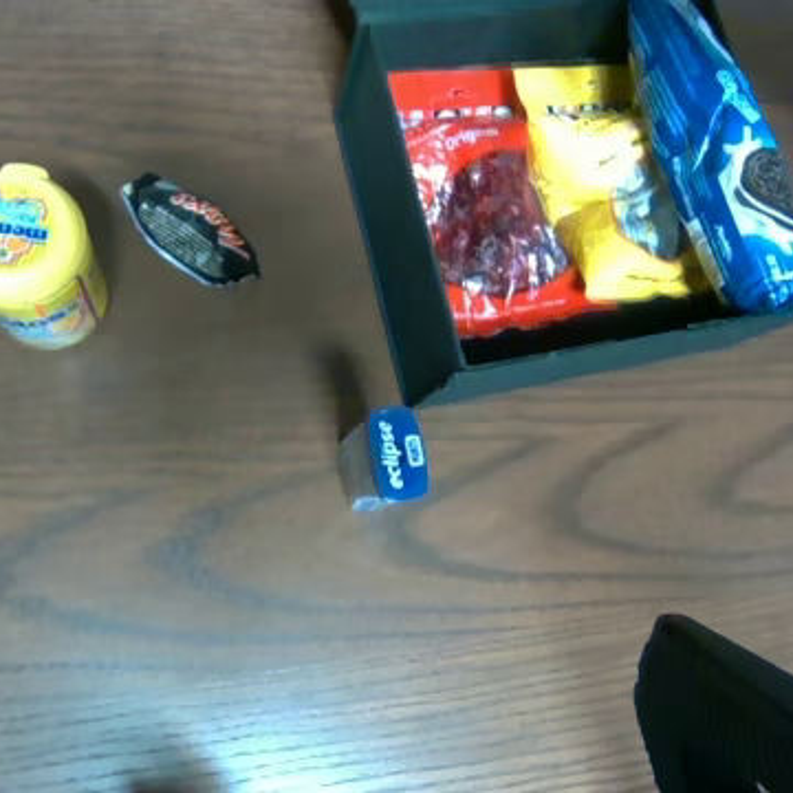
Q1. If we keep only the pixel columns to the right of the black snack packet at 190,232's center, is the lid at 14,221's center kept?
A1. no

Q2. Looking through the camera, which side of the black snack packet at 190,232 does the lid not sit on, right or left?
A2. right

